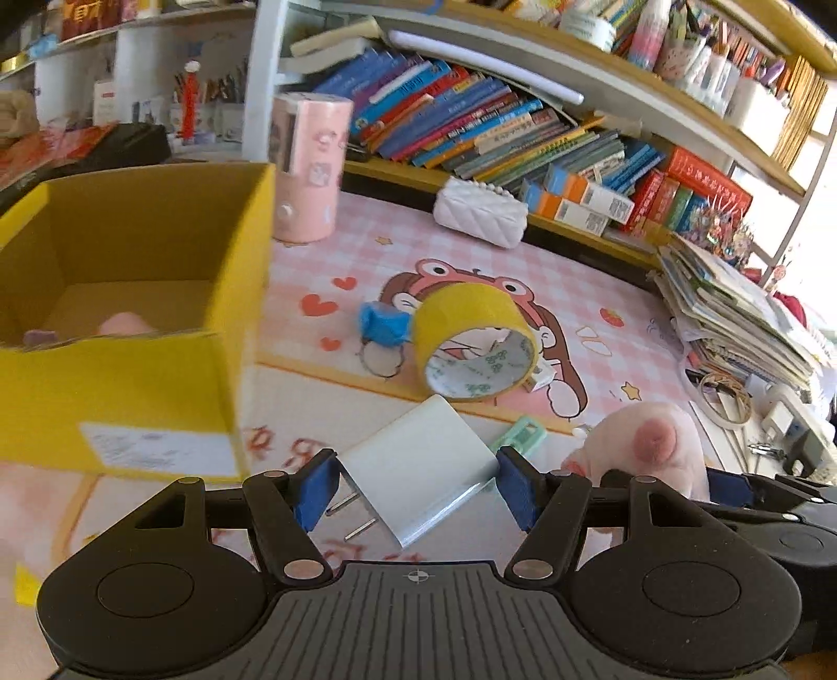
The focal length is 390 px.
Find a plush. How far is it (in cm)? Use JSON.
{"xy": [649, 445], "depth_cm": 16.6}
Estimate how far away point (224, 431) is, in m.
0.170
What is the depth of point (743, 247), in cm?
52.6
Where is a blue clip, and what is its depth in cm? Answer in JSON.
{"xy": [379, 325], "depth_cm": 31.3}
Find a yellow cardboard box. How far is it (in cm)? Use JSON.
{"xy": [121, 387], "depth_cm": 13.3}
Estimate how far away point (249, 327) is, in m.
0.233
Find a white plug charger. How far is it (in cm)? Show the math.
Pixel: (418, 465)
Opposite edges: (373, 435), (439, 522)
Span in pixels = sqrt((439 - 373)^2 + (522 - 435)^2) = 109 px
True span ≈ 3.7 cm
Depth = focal length * true span / span in pixels = 390 * 3.7 / 109 = 13.2 cm
